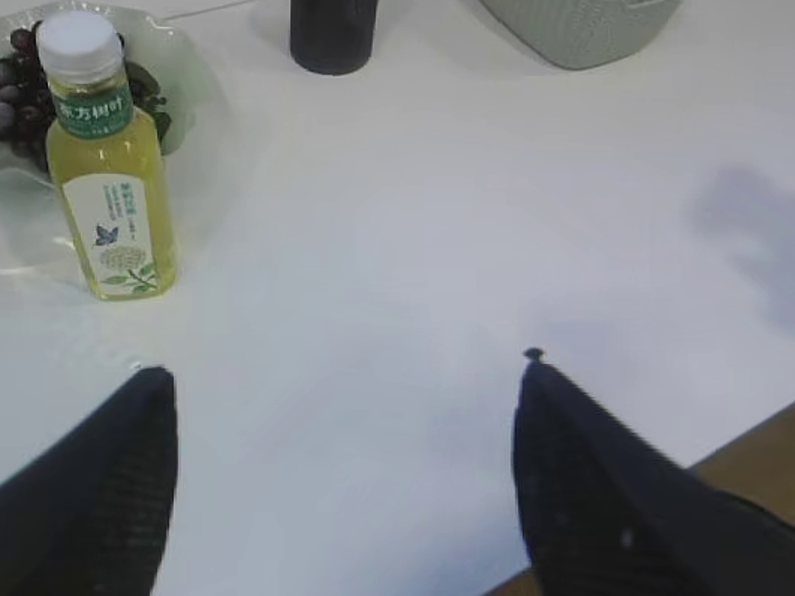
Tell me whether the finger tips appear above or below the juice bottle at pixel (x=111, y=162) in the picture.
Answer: below
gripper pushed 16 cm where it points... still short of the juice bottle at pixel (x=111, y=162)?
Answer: yep
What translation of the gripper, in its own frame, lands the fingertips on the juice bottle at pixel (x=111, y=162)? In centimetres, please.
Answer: 12.9 to the left, then 4.4 down, then 30.0 forward
